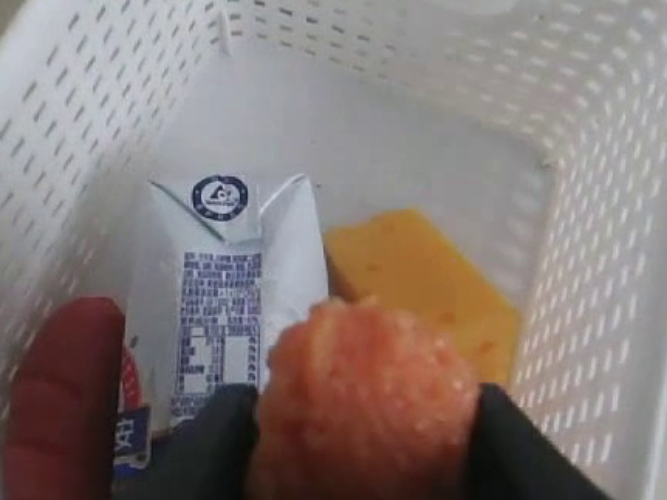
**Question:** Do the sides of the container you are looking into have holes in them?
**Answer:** Yes, they do.

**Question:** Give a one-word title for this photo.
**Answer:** Basket

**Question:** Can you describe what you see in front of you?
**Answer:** I'm looking down into a white plastic basket with slotted sides. Inside are a white carton with dark blue printing, a yellow-orange block with small marks on it, and a reddish, rounded, sausage-like object. A bumpy orange-pink object is close to my camera, between the dark shapes at the bottom of the view.

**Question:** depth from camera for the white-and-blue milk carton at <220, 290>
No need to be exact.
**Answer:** approximately 18 cm

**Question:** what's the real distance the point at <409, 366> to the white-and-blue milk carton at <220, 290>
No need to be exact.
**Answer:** approximately 9 cm

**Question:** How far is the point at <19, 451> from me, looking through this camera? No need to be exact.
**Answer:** approximately 18 cm

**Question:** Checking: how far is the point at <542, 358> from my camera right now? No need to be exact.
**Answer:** approximately 21 cm

